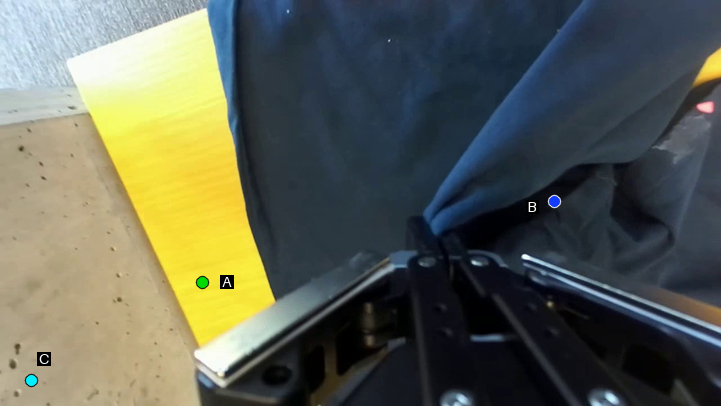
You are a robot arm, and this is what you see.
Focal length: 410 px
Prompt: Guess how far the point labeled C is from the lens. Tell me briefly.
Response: Somewhere near 19.9cm.

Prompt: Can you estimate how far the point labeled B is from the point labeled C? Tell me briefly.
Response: About 27.4cm.

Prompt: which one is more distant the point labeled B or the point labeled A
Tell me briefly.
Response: The point labeled A.

